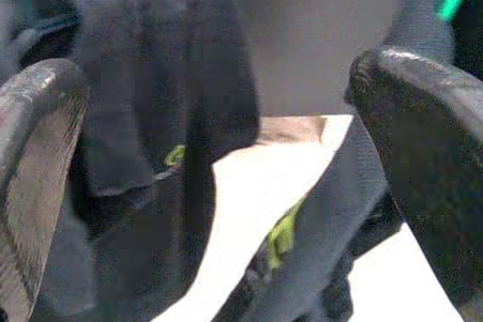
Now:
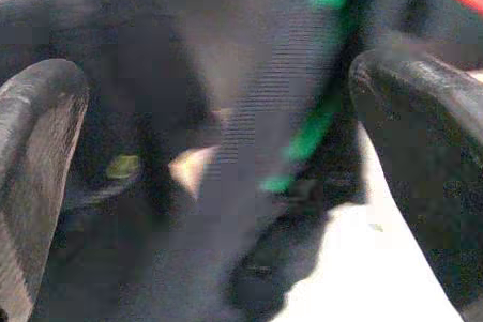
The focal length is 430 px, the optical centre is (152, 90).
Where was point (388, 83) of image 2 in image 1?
on the gripper
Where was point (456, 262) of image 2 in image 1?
on the gripper
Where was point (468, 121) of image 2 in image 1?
on the gripper
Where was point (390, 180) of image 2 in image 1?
on the gripper
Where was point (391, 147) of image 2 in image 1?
on the gripper
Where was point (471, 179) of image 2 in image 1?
on the gripper
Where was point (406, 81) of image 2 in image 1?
on the gripper
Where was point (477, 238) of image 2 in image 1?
on the gripper
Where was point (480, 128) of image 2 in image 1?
on the gripper
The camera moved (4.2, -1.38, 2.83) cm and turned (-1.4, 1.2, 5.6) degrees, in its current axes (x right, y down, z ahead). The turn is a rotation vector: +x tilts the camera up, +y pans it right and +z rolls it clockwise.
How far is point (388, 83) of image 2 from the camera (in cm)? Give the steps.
In image 1: it moves with the camera, so can't triangulate
Estimated depth ≈ 8.4 cm
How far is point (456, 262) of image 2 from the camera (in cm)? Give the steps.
In image 1: it moves with the camera, so can't triangulate
Estimated depth ≈ 7.0 cm
